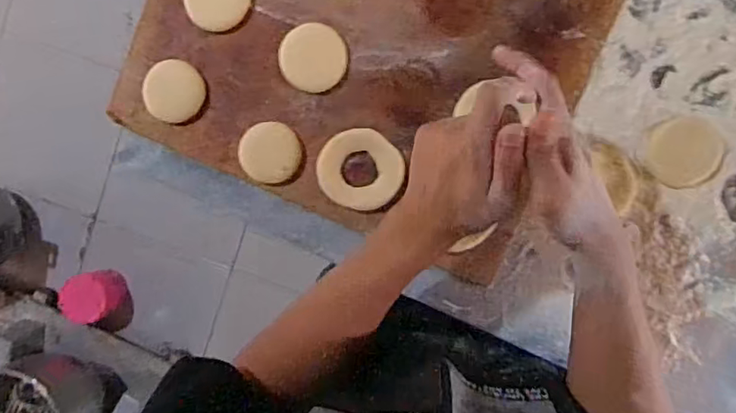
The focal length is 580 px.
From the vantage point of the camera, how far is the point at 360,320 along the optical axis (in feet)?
1.577

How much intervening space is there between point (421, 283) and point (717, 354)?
0.289m

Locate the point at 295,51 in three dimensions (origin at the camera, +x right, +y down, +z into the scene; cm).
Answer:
(-7.2, -15.4, 57.7)

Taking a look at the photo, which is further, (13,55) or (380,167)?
(13,55)

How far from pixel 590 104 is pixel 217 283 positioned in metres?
1.302

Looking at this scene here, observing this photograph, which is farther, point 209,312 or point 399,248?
point 209,312

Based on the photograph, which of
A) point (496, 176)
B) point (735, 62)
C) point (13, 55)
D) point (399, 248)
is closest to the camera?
point (496, 176)

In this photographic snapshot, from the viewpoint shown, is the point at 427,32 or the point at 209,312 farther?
the point at 209,312

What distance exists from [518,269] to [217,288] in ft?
4.026

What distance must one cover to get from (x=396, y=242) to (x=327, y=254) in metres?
0.139

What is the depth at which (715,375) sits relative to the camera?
561mm

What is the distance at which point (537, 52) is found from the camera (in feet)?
1.839

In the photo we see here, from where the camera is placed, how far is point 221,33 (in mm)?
578

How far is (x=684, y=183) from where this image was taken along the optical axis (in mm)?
558

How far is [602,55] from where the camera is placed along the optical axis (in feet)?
1.827

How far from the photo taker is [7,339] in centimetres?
151.2

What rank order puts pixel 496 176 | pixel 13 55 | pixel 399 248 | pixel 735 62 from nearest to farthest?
pixel 496 176
pixel 399 248
pixel 735 62
pixel 13 55

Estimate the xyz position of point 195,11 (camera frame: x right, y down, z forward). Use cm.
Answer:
(-17.1, -19.3, 57.7)

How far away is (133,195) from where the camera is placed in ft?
5.372

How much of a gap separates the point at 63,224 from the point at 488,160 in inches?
59.70

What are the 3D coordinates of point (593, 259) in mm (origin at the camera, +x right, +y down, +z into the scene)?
(164, 38, 423)

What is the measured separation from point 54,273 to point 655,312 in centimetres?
154.5

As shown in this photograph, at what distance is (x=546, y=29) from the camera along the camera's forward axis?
0.562 meters
